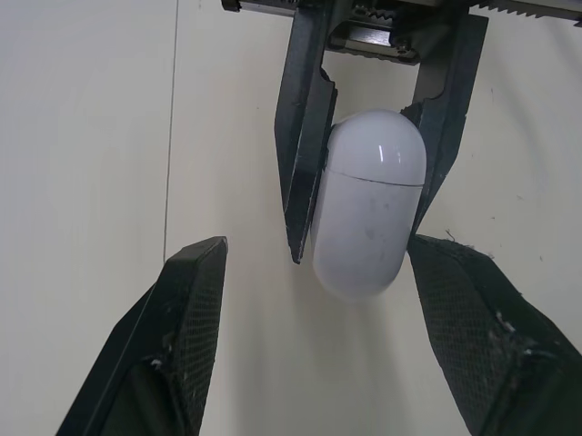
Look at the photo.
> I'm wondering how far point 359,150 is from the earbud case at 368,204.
1.3cm
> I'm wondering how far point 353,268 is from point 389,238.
1.1cm
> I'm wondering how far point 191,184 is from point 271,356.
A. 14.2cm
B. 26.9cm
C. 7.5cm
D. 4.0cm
A. 14.2cm
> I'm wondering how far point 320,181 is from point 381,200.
1.8cm
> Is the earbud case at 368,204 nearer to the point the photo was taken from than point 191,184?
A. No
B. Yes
B. Yes
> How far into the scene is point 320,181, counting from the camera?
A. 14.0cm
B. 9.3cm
B. 9.3cm
